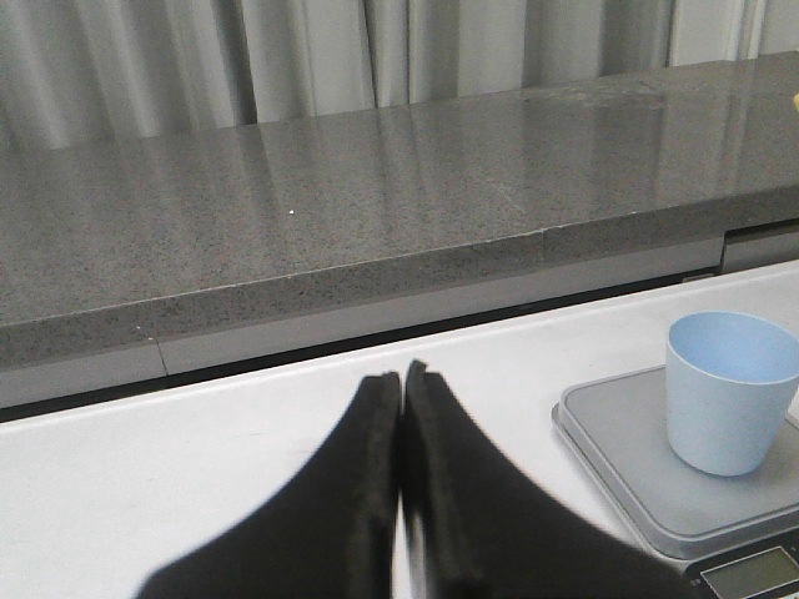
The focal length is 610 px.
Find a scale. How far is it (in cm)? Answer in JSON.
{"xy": [728, 529], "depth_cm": 35.7}
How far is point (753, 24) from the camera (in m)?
1.21
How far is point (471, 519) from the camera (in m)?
0.07
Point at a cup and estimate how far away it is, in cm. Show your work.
Position in the image: (730, 361)
Endpoints: (732, 312), (732, 474)
Apparent size = 474 − 312 = 162 px
Actual size ≈ 10.0 cm
Distance = focal length × actual size ÷ apparent size = 610 × 10.0 ÷ 162 = 37.7 cm
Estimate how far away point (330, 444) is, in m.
0.09
